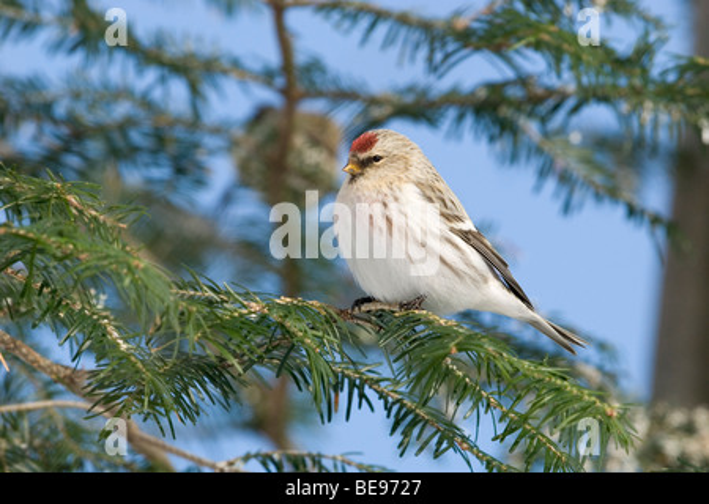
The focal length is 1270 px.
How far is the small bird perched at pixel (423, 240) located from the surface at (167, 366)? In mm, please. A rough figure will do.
It comes to 143mm.
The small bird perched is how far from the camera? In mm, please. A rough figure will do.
I'd estimate 511mm.
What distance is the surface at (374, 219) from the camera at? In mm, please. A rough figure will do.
It's 509mm away.
